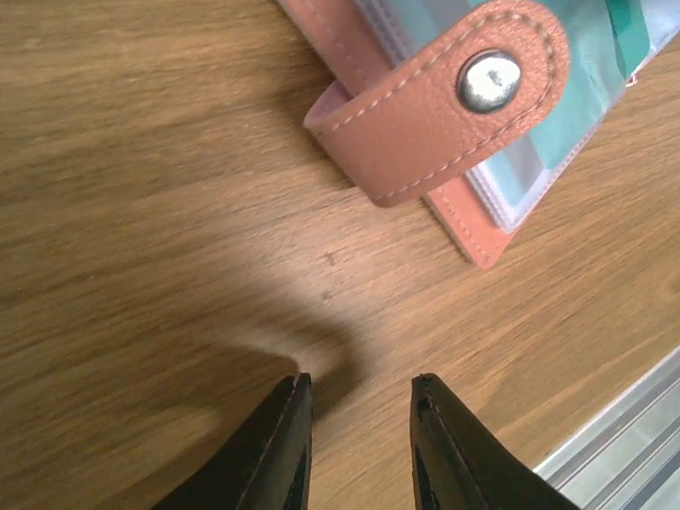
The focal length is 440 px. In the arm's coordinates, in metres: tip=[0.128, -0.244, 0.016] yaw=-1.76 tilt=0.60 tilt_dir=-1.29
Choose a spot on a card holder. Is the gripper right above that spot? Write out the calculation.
Card holder: pixel (397, 127)
Spot straight below the gripper: (340, 386)
Error right in the image ≈ -0.002 m
Error up in the image ≈ 0.057 m
Image right, in the arm's axes = (cos(yaw), sin(yaw)) = (cos(-1.76), sin(-1.76)) = (-0.188, -0.982)
Image up, in the arm's axes = (-sin(yaw), cos(yaw)) = (0.982, -0.188)
Move = error right · image right + error up · image up = -0.002 · (-0.188, -0.982) + 0.057 · (0.982, -0.188) = (0.056, -0.009) m
Goal = tip + move = (0.128, -0.244) + (0.056, -0.009) = (0.184, -0.253) m
Length of the move = √(0.056² + (-0.009)²) = 0.057 m
Lined up (within 0.02 m)? 0.057 ≥ 0.02, so no
